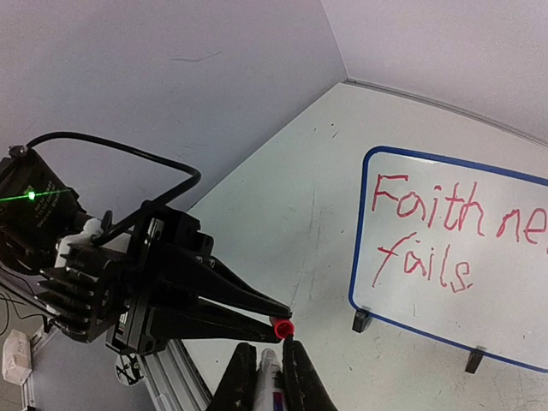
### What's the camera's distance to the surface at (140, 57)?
The distance between the lens and the surface at (140, 57) is 488 mm.

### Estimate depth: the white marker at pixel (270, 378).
The depth at the white marker at pixel (270, 378) is 75 mm.

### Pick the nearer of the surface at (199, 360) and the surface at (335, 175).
The surface at (199, 360) and the surface at (335, 175) differ in depth, and the closer of them is the surface at (199, 360).

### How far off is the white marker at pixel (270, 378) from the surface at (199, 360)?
As the crow flies, the surface at (199, 360) to the white marker at pixel (270, 378) is 422 mm.

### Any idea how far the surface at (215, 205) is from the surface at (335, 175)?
Between the surface at (215, 205) and the surface at (335, 175), the distance is 276 mm.

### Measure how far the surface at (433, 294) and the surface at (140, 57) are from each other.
distance from the surface at (433, 294) to the surface at (140, 57) is roughly 613 mm

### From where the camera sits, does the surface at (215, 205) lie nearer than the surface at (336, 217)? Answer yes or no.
No

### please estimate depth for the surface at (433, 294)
In this image, the depth of the surface at (433, 294) is roughly 280 mm.

